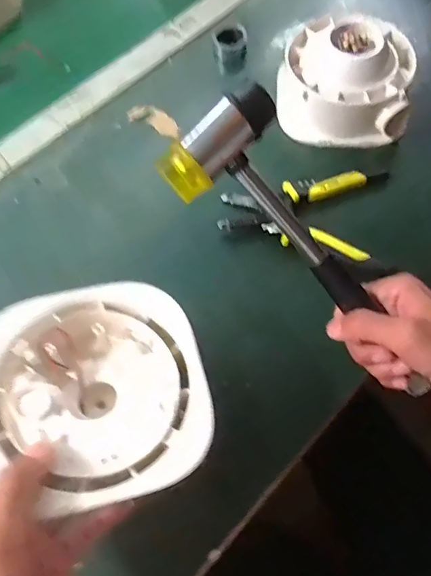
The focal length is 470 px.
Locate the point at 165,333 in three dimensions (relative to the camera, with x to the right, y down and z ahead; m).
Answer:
(-0.034, 0.032, 0.320)

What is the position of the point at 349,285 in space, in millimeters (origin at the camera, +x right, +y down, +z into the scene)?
(94, -1, 330)

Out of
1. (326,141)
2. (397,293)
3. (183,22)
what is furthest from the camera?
(183,22)

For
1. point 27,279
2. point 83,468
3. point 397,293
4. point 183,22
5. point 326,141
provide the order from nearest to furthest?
1. point 83,468
2. point 397,293
3. point 27,279
4. point 326,141
5. point 183,22

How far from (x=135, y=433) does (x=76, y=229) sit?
255mm

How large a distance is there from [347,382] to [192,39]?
1.400 ft

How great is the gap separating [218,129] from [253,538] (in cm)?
53.5

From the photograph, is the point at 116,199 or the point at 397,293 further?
the point at 116,199

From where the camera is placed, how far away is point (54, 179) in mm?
497

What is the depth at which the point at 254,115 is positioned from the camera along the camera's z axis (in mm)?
294

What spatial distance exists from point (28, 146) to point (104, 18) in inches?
8.95

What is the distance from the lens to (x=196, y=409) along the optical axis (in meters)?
0.29

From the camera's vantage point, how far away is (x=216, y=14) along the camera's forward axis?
0.58m

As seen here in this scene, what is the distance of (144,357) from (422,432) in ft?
1.46

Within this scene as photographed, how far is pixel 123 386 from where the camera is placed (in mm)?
321

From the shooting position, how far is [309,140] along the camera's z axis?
19.80 inches

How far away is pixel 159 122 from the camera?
1.728ft

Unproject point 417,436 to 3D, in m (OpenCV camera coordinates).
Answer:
(0.268, 0.197, 0.607)

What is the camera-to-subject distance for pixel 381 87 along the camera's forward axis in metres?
0.47

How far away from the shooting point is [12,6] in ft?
2.00

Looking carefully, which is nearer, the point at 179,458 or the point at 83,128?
the point at 179,458

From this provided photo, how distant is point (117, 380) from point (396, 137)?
0.37m
